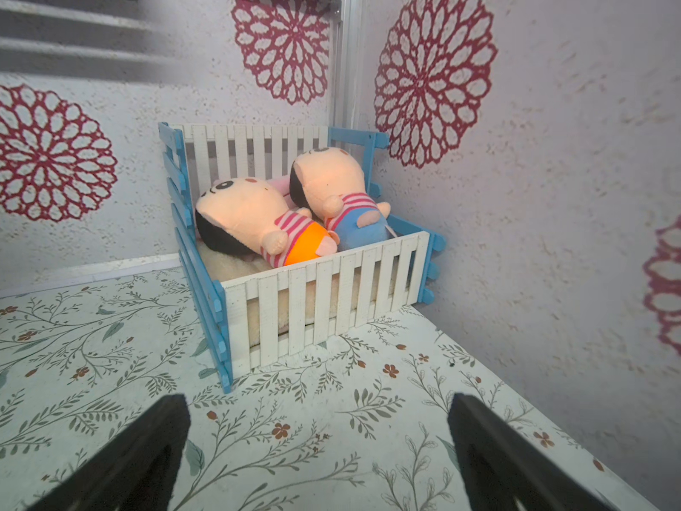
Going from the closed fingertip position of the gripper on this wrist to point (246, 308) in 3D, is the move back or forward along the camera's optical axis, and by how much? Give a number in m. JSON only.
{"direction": "forward", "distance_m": 0.163}

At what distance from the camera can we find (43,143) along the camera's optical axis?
0.361 meters

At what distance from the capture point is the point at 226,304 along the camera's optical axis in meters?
0.242

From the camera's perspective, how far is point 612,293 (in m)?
0.264

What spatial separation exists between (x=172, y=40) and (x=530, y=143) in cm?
49.3

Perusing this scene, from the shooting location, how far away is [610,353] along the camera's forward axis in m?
0.270

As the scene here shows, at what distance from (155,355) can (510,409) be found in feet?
1.196

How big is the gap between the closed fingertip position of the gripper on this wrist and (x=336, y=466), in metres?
0.169

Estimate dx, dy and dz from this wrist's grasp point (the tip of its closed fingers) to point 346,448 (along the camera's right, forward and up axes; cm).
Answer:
(1.1, 14.4, -10.0)

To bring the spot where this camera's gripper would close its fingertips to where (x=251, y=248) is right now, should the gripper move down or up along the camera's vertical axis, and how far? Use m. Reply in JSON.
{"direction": "up", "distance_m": 0.057}

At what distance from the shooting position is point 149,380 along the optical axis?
273mm

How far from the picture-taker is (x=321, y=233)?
0.337 meters

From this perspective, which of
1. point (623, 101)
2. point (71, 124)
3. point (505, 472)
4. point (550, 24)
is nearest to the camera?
point (505, 472)

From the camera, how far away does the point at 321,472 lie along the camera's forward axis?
8.77 inches

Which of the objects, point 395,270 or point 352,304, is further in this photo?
point 395,270

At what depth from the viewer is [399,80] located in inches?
17.14

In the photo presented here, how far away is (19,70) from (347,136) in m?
0.455

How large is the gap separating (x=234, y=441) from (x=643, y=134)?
15.53 inches

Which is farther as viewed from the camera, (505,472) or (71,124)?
(71,124)

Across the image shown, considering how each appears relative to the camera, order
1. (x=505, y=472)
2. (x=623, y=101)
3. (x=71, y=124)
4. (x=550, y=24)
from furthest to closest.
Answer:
1. (x=71, y=124)
2. (x=550, y=24)
3. (x=623, y=101)
4. (x=505, y=472)

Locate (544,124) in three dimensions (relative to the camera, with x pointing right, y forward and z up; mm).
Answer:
(195, 289, 118)

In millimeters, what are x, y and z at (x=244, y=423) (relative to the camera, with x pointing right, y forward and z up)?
(-85, 248, -138)

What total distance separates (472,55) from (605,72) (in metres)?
0.133

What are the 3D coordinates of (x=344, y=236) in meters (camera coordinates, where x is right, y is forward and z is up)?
(0.004, 0.365, 0.023)

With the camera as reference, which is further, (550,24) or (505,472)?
(550,24)

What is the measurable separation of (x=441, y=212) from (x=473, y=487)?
0.351 metres

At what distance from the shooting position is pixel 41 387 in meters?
0.252
